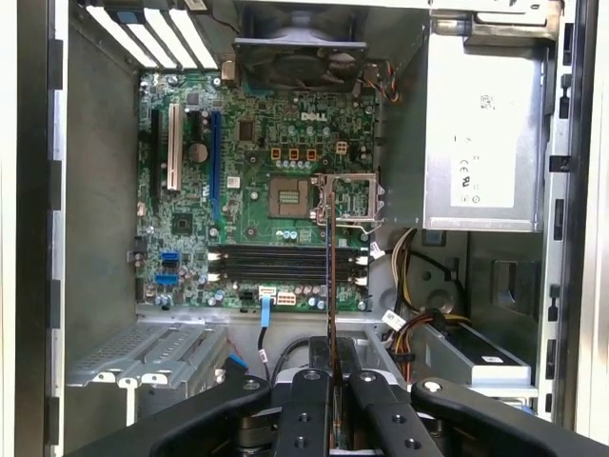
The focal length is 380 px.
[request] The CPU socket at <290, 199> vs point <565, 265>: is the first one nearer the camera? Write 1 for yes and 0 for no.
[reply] 0
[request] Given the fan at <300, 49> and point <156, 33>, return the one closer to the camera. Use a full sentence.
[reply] Of the fan at <300, 49> and point <156, 33>, the shallower in depth is the fan at <300, 49>.
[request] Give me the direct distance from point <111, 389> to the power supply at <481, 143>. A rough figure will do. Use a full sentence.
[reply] Measured point to point, point <111, 389> and the power supply at <481, 143> are 379 mm apart.
